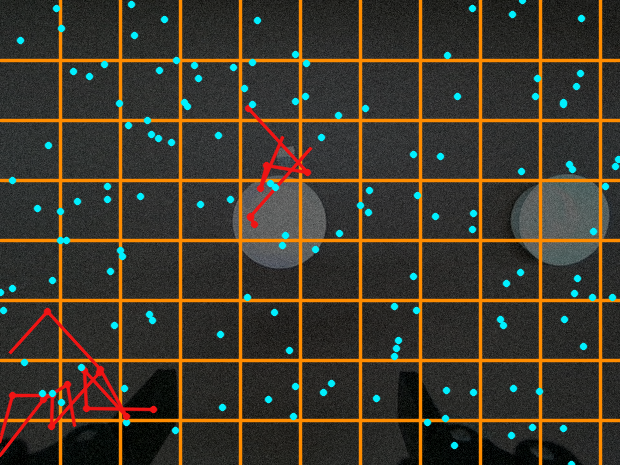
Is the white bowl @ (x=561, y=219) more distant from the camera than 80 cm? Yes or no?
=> no
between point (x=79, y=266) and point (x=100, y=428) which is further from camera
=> point (x=79, y=266)
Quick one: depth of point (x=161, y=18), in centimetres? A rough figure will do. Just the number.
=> 48
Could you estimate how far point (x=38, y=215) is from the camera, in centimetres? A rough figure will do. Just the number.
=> 52
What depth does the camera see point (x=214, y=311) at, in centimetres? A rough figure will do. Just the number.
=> 54
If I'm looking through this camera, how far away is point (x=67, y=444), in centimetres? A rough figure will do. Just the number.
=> 10
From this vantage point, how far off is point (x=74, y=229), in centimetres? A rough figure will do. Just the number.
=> 52
